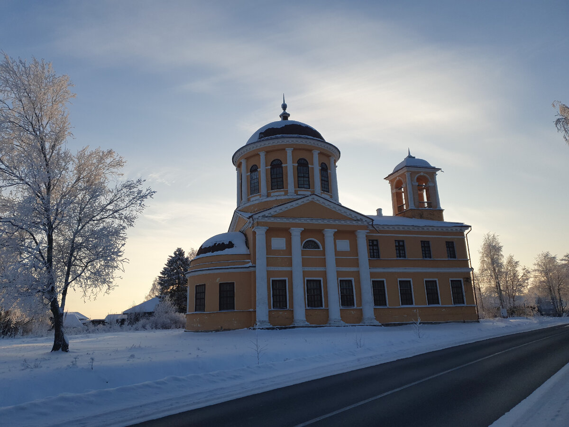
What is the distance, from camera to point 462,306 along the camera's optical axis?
29969 mm

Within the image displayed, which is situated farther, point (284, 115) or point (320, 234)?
point (284, 115)

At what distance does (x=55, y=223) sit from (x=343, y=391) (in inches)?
479

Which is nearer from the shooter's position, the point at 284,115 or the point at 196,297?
the point at 196,297

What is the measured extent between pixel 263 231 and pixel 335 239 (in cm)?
539

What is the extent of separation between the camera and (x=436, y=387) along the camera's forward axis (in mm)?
8156

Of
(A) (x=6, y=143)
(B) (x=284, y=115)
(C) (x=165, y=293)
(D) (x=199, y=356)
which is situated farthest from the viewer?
(C) (x=165, y=293)

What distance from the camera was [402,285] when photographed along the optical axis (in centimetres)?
2888

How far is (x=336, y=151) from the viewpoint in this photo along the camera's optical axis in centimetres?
3194

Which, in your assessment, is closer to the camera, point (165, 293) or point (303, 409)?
point (303, 409)

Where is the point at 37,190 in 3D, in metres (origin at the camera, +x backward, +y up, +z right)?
(-14.24, 0.86, -9.27)

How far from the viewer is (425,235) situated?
30.7 meters

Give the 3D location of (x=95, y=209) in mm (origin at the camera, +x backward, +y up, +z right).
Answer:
(-15266, 162, -7625)

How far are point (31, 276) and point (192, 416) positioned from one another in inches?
384

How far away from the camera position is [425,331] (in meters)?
21.8

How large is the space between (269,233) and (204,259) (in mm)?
4913

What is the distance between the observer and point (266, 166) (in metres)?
29.9

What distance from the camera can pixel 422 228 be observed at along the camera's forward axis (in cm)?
3059

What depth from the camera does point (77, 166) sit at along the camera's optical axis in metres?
16.0

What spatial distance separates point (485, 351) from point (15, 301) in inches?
662

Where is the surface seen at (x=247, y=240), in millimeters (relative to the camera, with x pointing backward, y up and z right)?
(-27250, -1959, -2674)

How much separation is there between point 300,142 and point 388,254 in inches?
433

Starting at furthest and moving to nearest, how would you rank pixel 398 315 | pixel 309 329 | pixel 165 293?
1. pixel 165 293
2. pixel 398 315
3. pixel 309 329
